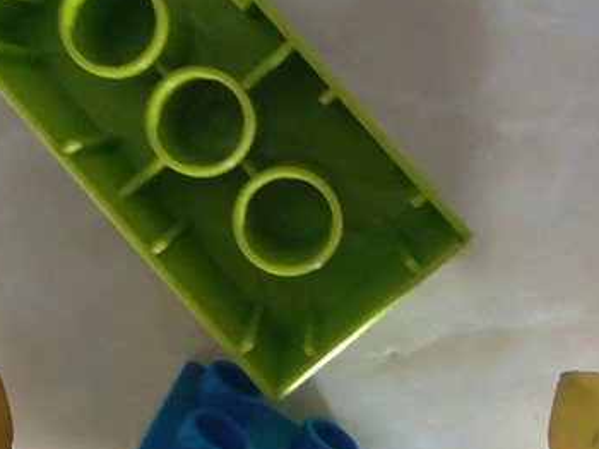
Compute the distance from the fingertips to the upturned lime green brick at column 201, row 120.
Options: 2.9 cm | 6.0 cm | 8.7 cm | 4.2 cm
4.2 cm
